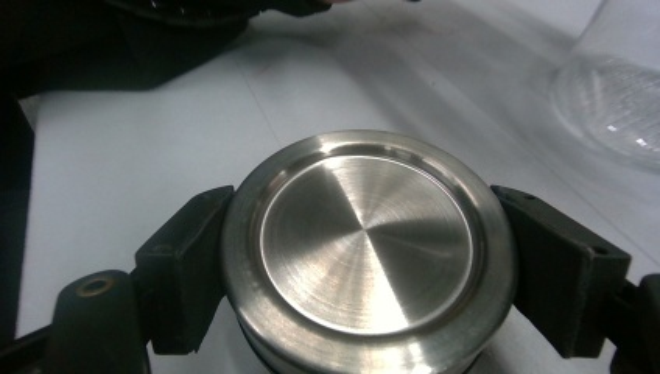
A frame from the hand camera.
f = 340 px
What's the z-distance of the point at (242,66) from the camera? Use cm. No need to be exact. Reply in plain English.

From the lens, the point at (242,66) is about 19 cm away.

depth of the lid at (368,240)
Use cm. No need to be exact. Reply in plain English.

From the viewpoint of this photo, the lid at (368,240) is 8 cm away.

what is distance of the point at (179,309) to the camera
Use cm. No need to be exact. Reply in plain English.

From the lens, the point at (179,309) is about 7 cm away.

